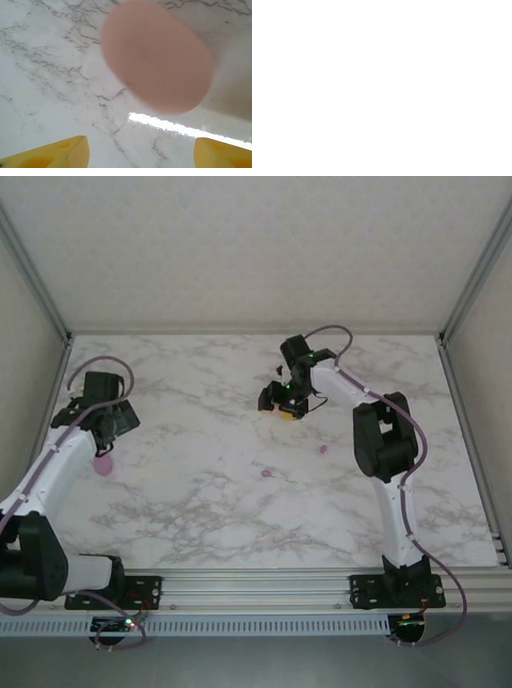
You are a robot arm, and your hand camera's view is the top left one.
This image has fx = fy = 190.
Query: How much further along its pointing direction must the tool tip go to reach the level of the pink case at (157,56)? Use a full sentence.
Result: The along-axis distance from the fingertips to the pink case at (157,56) works out to 3.6 cm.
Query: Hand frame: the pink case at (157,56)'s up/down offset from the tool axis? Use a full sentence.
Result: To line the gripper up with the pink case at (157,56) in its own frame, it must move 3.4 cm up.
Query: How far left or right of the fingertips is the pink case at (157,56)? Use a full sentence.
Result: The side-to-side move that centers the gripper on the pink case at (157,56) is 0.9 cm to the right.
